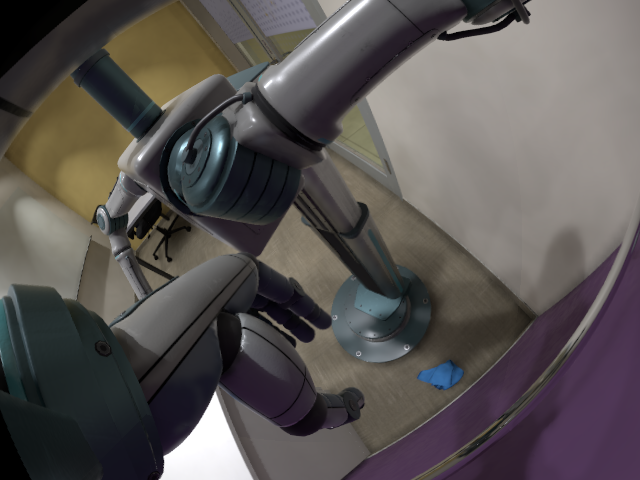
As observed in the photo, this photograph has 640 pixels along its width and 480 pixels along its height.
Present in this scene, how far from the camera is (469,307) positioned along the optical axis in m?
1.094

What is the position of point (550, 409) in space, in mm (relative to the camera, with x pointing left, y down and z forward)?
(-277, 204, 170)

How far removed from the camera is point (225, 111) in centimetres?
20.4

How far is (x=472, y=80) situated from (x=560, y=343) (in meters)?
0.608

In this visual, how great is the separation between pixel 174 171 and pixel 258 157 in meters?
0.105

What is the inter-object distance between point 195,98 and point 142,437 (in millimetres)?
323

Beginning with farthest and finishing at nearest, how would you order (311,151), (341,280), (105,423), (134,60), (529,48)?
(134,60) > (341,280) > (529,48) > (311,151) > (105,423)

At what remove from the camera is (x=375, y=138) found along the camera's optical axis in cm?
123.3

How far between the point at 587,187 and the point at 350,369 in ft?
4.121

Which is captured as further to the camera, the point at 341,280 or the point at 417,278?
the point at 341,280

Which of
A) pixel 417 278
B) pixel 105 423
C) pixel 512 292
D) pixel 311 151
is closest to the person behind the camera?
pixel 105 423

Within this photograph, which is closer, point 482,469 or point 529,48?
point 482,469

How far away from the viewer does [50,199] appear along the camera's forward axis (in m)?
1.865

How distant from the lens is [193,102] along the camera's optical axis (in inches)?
9.85

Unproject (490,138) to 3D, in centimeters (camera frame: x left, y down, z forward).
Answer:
(-45.4, -27.0, 54.5)

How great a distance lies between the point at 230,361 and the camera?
0.233ft

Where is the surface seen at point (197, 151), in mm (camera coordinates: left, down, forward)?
(106, -77, 197)

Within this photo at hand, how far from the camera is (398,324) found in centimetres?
109.6

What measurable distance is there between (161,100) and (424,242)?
9.576ft

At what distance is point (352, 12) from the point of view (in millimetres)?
120

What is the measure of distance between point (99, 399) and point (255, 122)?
0.181 metres

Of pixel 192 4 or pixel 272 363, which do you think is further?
pixel 192 4

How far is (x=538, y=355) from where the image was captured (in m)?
0.403
